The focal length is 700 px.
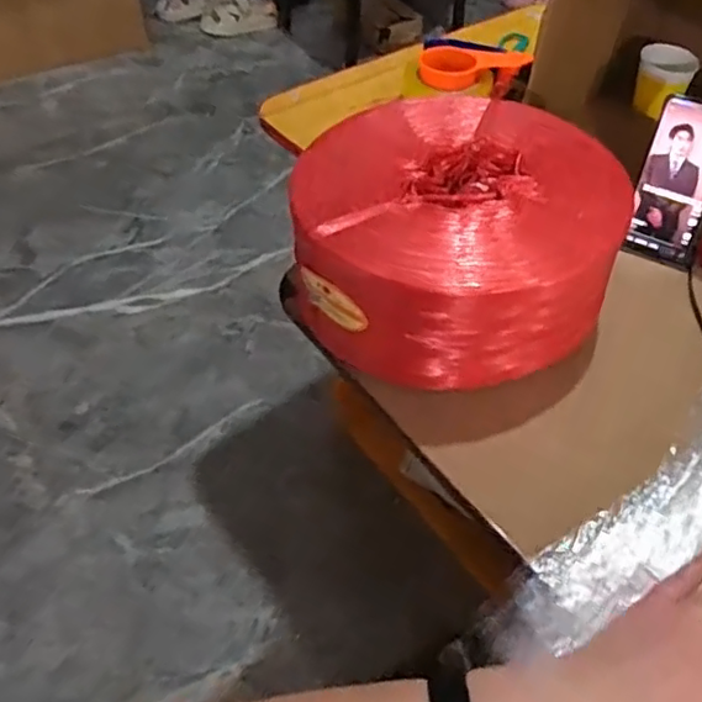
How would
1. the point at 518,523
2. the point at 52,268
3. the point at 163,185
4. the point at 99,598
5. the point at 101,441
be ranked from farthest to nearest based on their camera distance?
the point at 163,185 > the point at 52,268 > the point at 101,441 > the point at 99,598 > the point at 518,523

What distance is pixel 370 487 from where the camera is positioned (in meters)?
1.267

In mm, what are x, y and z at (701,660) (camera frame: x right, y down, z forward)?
(200, 174, 407)

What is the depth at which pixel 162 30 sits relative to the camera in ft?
7.380

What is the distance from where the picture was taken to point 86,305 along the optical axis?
158.5 centimetres

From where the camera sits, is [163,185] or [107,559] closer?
[107,559]

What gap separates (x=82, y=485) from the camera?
1327 millimetres

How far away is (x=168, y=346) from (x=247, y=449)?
0.310m

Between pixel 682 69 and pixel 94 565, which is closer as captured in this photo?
pixel 682 69

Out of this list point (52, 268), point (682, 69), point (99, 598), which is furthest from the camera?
point (52, 268)

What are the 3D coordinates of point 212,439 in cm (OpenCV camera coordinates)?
(-24.2, 15.2, 136.7)

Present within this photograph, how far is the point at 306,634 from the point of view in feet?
3.967

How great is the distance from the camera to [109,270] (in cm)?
162.9

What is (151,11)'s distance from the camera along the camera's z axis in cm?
225.6

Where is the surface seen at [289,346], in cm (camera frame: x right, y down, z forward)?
(-11.8, -1.6, 146.0)

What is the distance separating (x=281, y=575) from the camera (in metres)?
1.245

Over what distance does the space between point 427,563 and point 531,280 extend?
2.502 feet

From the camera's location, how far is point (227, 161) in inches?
73.73

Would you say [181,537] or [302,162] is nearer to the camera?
[302,162]

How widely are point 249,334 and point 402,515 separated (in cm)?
50.3

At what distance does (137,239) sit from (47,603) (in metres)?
0.797

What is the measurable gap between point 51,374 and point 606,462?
1.165 metres

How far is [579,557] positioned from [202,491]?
921 mm
